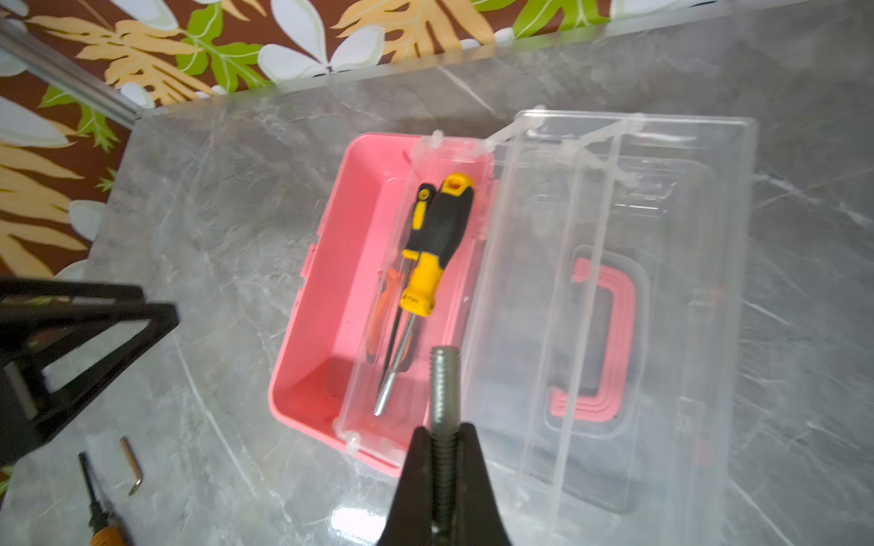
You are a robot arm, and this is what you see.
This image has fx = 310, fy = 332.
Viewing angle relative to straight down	22 deg
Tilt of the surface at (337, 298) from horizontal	87 deg
